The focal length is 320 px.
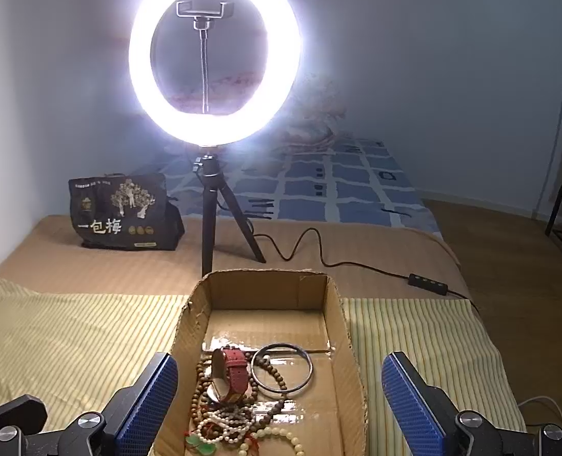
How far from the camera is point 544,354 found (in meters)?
0.69

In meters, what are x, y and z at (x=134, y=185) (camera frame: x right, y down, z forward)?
(-0.265, -0.084, 0.527)

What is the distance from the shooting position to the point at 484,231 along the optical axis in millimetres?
1402

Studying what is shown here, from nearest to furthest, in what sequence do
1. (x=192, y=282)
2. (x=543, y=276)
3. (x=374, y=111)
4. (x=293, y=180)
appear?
1. (x=192, y=282)
2. (x=293, y=180)
3. (x=543, y=276)
4. (x=374, y=111)

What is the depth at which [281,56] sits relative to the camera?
0.32m

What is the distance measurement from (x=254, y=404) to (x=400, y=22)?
1741 millimetres

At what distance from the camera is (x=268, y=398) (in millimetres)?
297

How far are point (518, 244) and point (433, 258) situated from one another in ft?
3.90

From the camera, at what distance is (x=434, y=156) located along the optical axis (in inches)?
62.94

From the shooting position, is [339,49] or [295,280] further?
[339,49]

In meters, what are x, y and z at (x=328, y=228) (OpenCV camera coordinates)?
(0.098, 0.000, 0.647)

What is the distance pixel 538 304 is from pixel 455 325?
3.026 ft

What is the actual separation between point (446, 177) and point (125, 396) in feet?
6.19

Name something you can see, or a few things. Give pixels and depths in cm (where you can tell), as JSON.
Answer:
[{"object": "black tripod", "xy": [208, 220], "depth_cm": 46.2}, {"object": "dark metal bangle", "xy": [281, 367]}, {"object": "red-strapped watch", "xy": [233, 369], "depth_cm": 26.6}, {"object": "black printed bag", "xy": [122, 215], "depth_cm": 55.0}, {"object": "green pendant", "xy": [204, 446], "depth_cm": 23.7}, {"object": "striped cloth", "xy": [81, 341], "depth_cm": 36.1}]

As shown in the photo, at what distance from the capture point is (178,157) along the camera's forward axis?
1.22m

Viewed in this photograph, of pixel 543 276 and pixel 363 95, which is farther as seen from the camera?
pixel 363 95

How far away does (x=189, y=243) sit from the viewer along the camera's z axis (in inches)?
23.56

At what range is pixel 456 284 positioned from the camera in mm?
488
